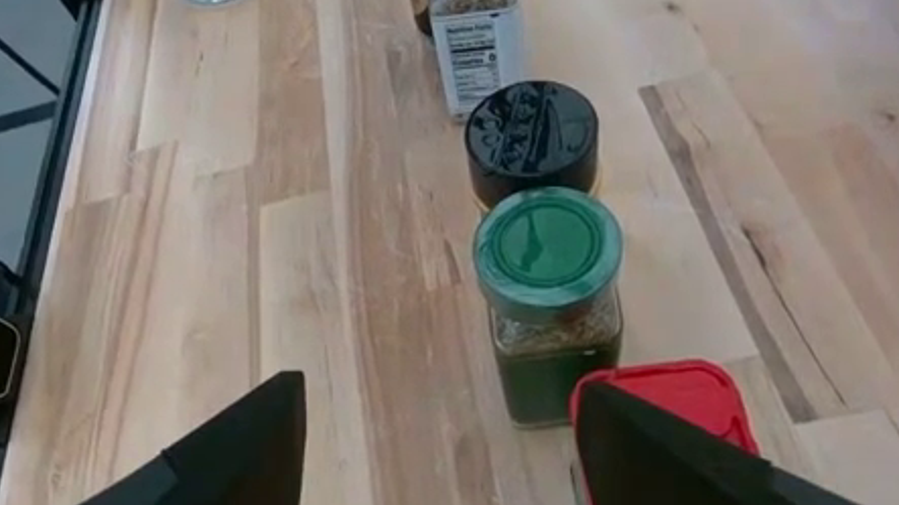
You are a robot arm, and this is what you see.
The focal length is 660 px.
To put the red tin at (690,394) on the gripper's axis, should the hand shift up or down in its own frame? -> Down.
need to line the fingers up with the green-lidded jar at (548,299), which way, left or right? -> Right.
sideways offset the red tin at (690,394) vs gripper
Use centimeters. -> Right 7.9 cm.
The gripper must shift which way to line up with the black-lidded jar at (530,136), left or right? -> Right.
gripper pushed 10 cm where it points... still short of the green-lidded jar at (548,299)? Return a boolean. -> False
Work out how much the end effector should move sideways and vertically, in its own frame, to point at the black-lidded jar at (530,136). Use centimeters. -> Right 3.8 cm, up 2.8 cm.
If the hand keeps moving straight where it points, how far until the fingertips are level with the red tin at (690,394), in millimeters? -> ~74 mm.
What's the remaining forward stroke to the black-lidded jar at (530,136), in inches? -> ~5.0 in.
